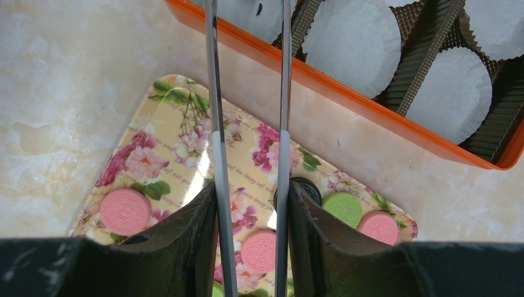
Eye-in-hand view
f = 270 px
To push the floral tray at <160, 160> out of the shot without it ever being centred, should the camera turn right or left? right
On a slide of this picture viewed from its printed side, which way from the green cookie at <341, 204> is the pink cookie at <124, 205>, left or right? left
If this photo were printed mirror-reversed across a two-page spread, which page would the floral tray at <160, 160> be on, left or right? right
Reading this image like a line of Arabic text, which would you reach first, the green cookie at <341, 204> or the pink cookie at <124, 205>? the green cookie
